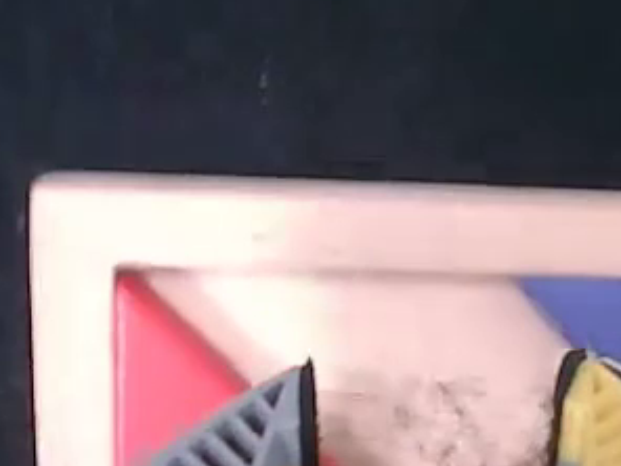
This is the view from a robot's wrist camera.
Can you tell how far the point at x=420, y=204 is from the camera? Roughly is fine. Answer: 5 in
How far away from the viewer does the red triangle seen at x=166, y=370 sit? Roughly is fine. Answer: 5 in
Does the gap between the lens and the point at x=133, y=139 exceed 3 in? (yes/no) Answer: yes
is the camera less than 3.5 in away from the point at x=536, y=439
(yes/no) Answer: no
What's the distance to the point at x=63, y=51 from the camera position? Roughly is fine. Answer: 5 in
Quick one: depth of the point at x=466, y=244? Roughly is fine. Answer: 5 in
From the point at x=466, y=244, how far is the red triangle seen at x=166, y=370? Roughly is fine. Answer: 2 in
